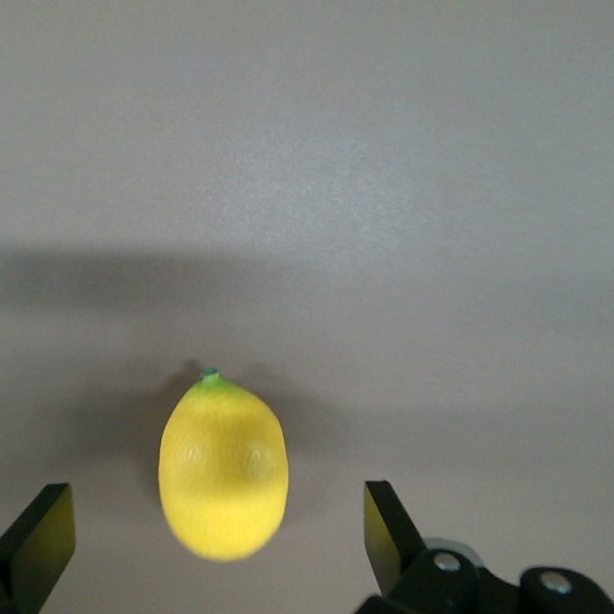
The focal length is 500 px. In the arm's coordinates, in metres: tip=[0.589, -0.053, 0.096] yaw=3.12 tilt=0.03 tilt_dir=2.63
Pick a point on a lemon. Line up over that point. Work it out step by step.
Lemon: pixel (224, 467)
Going straight down, the gripper lands at: (222, 440)
Gap right in the image ≈ 0.000 m
Gap up in the image ≈ -0.011 m
Image right, in the arm's axes = (cos(yaw), sin(yaw)) = (cos(3.12), sin(3.12)) = (-1.000, 0.022)
Image up, in the arm's axes = (-sin(yaw), cos(yaw)) = (-0.022, -1.000)
Move = gap right * image right + gap up * image up = 0.000 * (-1.000, 0.022) + (-0.011) * (-0.022, -1.000) = (0.000, 0.011) m
Goal = tip + move = (0.589, -0.053) + (0.000, 0.011) = (0.589, -0.042) m
Length of the move = sqrt(0.000^2 + 0.011^2) = 0.011 m
Lined up before moving (within 0.02 m)? 0.011 < 0.02, so yes
